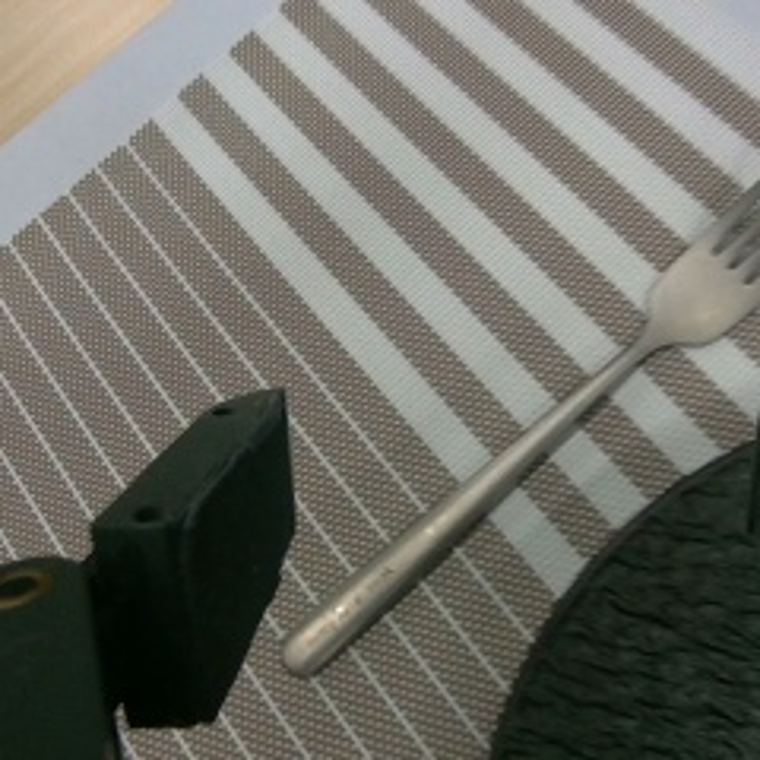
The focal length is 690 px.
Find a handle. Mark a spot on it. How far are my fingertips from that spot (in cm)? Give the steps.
Where the fingertips would meet: at (527, 425), depth ≈ 11.4 cm
Handle: at (416, 552), depth ≈ 18.4 cm
Forward = object depth - fingertip depth = 18.4 - 11.4 = 7.0 cm
Right of the fingertips ≈ -2.4 cm
Down from the fingertips ≈ 3.8 cm
Distance = sqrt(forward^2 + right^2 + down^2) = sqrt(7.0^2 + (-2.4)^2 + 3.8^2) = 8.3 cm
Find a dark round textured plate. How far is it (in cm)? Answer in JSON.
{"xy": [685, 666], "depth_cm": 15.6}
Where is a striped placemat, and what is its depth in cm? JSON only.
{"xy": [378, 229], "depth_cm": 21.0}
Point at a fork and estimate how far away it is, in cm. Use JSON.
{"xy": [736, 264], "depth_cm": 19.1}
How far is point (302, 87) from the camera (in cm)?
22.6
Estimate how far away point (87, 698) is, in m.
0.05
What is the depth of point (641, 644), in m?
0.16
